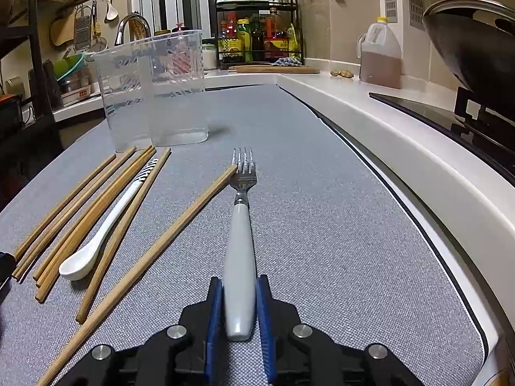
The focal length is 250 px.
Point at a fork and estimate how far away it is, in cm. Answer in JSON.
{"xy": [239, 273], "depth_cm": 12.9}
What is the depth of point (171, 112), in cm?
29.9
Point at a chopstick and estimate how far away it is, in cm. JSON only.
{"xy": [120, 231], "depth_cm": 17.3}
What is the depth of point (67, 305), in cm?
12.3
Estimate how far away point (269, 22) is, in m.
0.864
